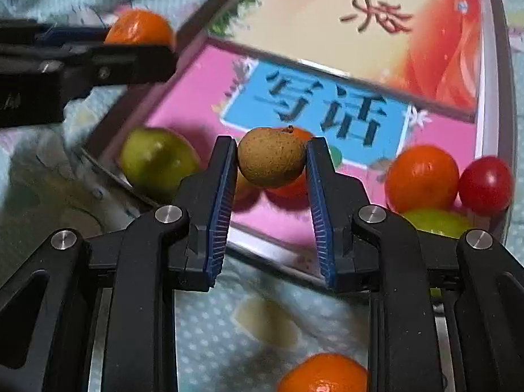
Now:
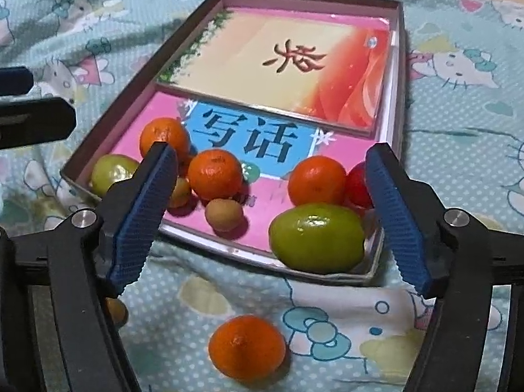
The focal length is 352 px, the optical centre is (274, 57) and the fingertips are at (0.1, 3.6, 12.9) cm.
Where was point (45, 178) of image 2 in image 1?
[62, 152]
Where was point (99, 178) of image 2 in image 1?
[131, 157]
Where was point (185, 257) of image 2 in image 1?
[246, 272]
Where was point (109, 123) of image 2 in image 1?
[147, 85]
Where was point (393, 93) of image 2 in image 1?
[493, 69]
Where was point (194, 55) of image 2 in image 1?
[254, 4]
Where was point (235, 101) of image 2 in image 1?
[307, 63]
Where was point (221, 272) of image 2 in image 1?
[299, 297]
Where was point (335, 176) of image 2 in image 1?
[448, 173]
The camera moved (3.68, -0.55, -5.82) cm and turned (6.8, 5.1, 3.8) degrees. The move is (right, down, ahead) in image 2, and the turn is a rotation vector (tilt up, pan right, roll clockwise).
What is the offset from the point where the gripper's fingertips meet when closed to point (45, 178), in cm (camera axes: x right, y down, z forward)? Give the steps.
Match in image 1: (62, 152)
Lens distortion: too large to triangulate
Depth ≈ 22.1 cm
Right of the camera ≈ -18.0 cm
Down from the camera ≈ 9.5 cm
From the fingertips = (right, down, depth) - fingertips = (-18.0, 9.5, 22.1) - (0.1, 3.6, 12.9) = (-18.1, 5.9, 9.2) cm
Would the fingertips close on that exact spot? no
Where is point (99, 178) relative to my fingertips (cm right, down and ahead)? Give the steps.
Match in image 1: (131, 157)
Lens distortion: too large to triangulate
Depth ≈ 21.1 cm
Right of the camera ≈ -12.1 cm
Down from the camera ≈ 8.4 cm
From the fingertips = (right, down, depth) - fingertips = (-12.1, 8.4, 21.1) - (0.1, 3.6, 12.9) = (-12.2, 4.8, 8.2) cm
Would the fingertips close on that exact spot? no
